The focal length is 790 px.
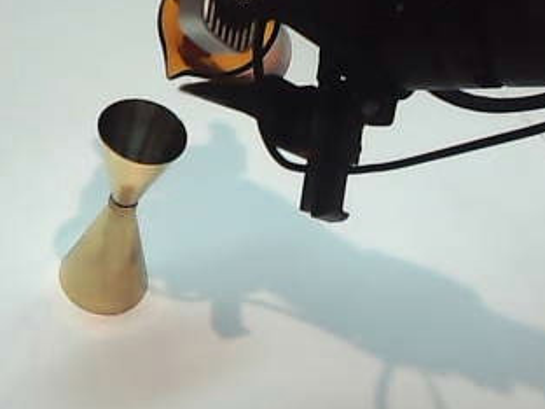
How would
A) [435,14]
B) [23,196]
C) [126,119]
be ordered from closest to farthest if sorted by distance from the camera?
[435,14] → [126,119] → [23,196]

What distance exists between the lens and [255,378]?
446mm

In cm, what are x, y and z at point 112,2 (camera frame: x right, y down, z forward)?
(-12.8, -16.2, 62.6)

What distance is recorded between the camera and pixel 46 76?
55.1 cm

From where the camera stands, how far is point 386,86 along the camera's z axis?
33.6cm

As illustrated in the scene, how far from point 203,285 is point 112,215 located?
0.090 meters

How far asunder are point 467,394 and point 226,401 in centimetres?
14.9

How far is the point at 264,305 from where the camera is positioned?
0.480 metres

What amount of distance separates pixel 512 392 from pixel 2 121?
0.363m

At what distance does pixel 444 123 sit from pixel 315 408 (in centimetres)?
29.2

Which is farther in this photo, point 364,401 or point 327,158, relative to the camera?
point 364,401

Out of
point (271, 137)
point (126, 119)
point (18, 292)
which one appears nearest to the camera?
point (271, 137)

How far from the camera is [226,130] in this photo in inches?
22.40

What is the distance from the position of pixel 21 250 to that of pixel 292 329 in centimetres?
16.6

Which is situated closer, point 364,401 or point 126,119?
point 126,119

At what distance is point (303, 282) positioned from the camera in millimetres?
502

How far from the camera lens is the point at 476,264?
1.824 feet

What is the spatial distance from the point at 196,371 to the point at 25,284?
0.109 metres

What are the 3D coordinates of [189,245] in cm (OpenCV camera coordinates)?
(-5.2, 2.6, 49.3)

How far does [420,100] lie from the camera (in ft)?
2.163

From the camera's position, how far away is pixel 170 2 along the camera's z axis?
0.370 meters

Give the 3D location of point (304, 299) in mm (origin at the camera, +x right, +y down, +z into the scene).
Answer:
(20, 59, 493)

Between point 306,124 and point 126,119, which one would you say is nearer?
point 306,124
